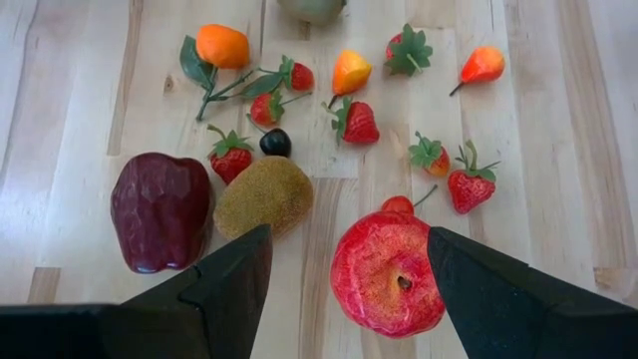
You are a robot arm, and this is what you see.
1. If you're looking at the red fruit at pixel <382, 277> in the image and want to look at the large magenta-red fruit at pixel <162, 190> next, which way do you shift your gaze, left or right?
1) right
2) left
2
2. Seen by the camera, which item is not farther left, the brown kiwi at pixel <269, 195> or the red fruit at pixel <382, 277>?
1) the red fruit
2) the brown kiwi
1
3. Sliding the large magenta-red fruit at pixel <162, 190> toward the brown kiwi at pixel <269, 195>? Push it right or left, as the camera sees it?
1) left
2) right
2
